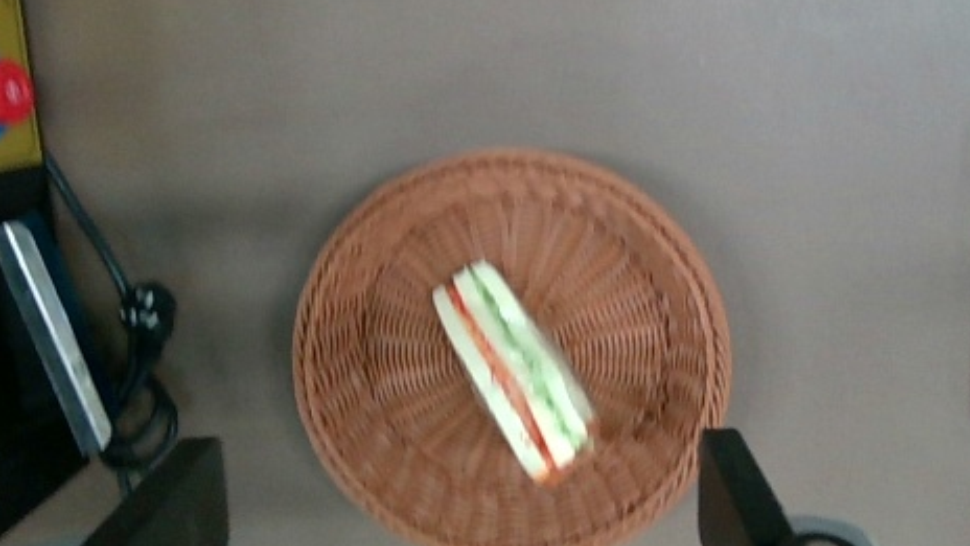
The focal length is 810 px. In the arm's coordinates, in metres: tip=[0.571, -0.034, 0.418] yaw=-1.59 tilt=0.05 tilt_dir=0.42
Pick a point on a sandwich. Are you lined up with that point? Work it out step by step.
Sandwich: pixel (523, 377)
Where the gripper would land: (558, 182)
Offset right in the picture ~ -0.023 m
Offset up in the picture ~ -0.116 m
Picture right, in the arm's axes = (cos(yaw), sin(yaw)) = (cos(-1.59), sin(-1.59)) = (-0.019, -1.000)
Picture up, in the arm's axes = (-sin(yaw), cos(yaw)) = (1.000, -0.019)
Move = offset right * picture right + offset up * picture up = -0.023 * (-0.019, -1.000) + (-0.116) * (1.000, -0.019) = (-0.116, 0.025) m
New position = tip + move = (0.571, -0.034) + (-0.116, 0.025) = (0.455, -0.009) m
Length of the move = sqrt((-0.116)**2 + 0.025**2) = 0.119 m
Lined up (within 0.02 m)? 0.119 >= 0.02, so no
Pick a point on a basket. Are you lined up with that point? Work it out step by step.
Basket: pixel (611, 279)
Where the gripper would land: (558, 182)
Offset right in the picture ~ 0.034 m
Offset up in the picture ~ -0.073 m
Picture right, in the arm's axes = (cos(yaw), sin(yaw)) = (cos(-1.59), sin(-1.59)) = (-0.019, -1.000)
Picture up, in the arm's axes = (-sin(yaw), cos(yaw)) = (1.000, -0.019)
Move = offset right * picture right + offset up * picture up = 0.034 * (-0.019, -1.000) + (-0.073) * (1.000, -0.019) = (-0.074, -0.033) m
New position = tip + move = (0.571, -0.034) + (-0.074, -0.033) = (0.497, -0.067) m
Length of the move = sqrt((-0.074)**2 + (-0.033)**2) = 0.081 m
Lined up (within 0.02 m)? 0.081 >= 0.02, so no
